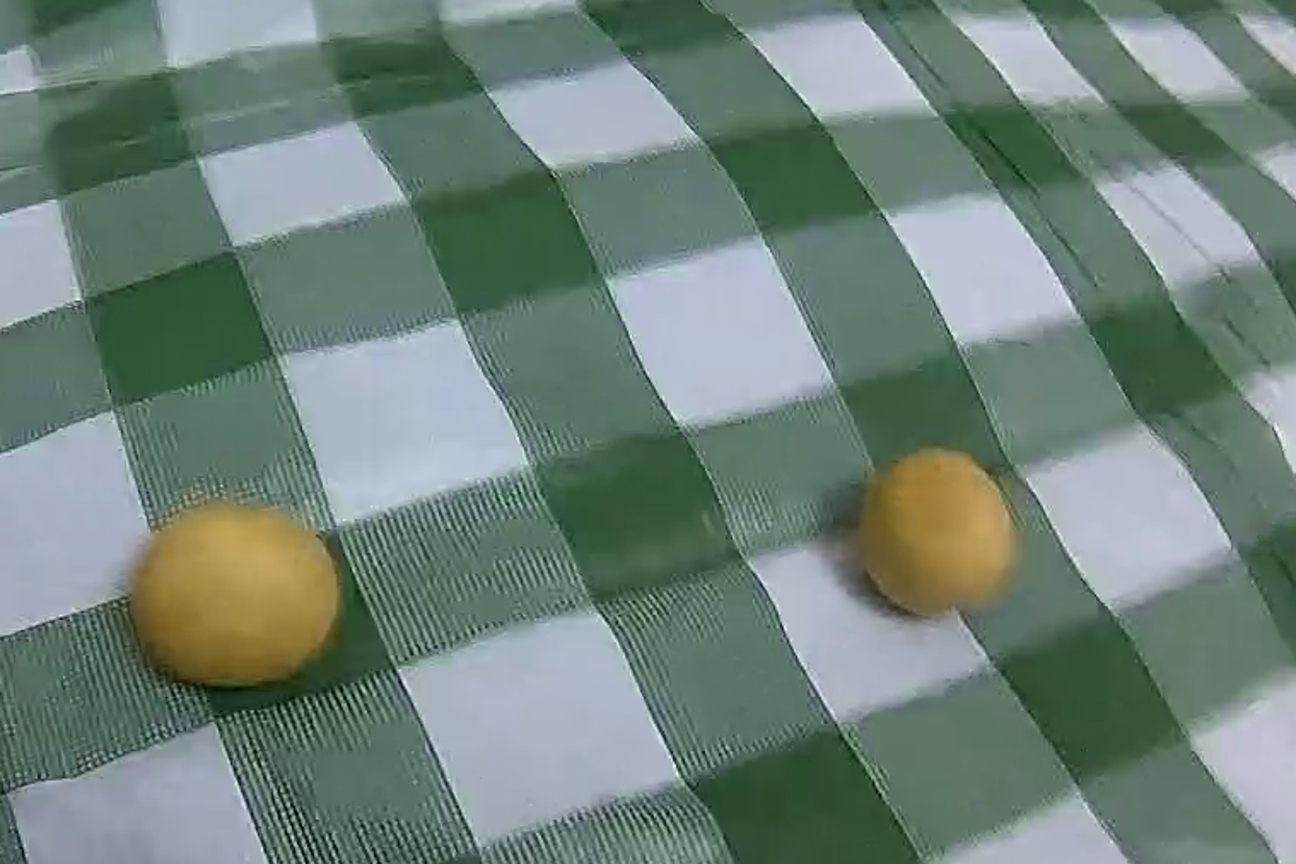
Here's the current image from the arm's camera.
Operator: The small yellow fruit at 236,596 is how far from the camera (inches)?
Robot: The z-distance from the camera to the small yellow fruit at 236,596 is 6.6in.
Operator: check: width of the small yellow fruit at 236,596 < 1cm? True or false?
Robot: False.
